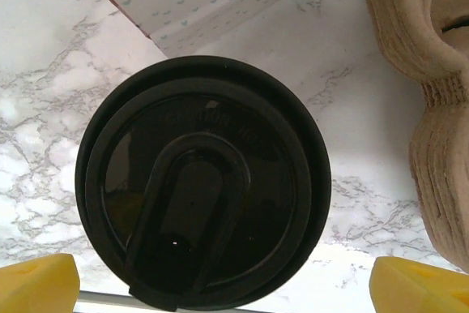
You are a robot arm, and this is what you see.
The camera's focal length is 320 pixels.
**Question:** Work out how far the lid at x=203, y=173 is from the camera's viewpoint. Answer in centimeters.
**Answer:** 9.3 cm

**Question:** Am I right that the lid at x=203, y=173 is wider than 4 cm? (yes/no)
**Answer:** Yes

